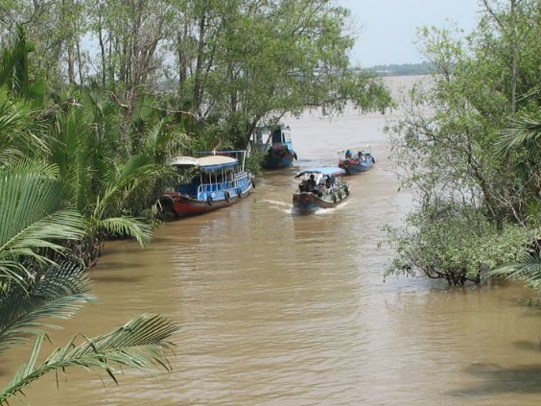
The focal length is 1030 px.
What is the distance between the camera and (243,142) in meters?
43.7

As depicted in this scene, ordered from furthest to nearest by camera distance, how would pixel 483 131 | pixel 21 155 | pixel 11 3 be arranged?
pixel 11 3 > pixel 483 131 > pixel 21 155

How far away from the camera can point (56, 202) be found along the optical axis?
291 inches

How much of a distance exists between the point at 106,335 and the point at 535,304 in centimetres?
1000

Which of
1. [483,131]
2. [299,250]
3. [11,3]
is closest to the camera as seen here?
[483,131]

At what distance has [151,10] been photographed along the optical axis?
1297 inches

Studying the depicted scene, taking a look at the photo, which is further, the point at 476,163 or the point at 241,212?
the point at 241,212

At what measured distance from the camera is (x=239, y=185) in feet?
113

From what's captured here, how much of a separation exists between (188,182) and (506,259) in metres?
16.1

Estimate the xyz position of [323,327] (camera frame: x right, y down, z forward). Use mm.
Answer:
(765, 1793, 14683)

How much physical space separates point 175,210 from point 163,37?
29.1 ft

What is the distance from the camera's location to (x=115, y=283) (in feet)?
63.9

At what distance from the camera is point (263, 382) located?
38.2 feet

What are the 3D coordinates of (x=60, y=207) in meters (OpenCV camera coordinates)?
(-1.61, 0.04, 7.86)

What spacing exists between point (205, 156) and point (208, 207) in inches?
118

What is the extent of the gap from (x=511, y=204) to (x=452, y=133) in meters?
1.68

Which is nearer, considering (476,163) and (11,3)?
(476,163)

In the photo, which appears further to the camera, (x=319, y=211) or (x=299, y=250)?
(x=319, y=211)

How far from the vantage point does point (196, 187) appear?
3082 centimetres

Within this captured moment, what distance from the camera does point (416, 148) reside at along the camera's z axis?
18986 millimetres

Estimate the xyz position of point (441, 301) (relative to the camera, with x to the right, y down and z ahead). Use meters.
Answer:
(2.72, 1.57, 16.32)

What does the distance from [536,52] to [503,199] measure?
2629 mm

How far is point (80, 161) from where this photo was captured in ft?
64.1
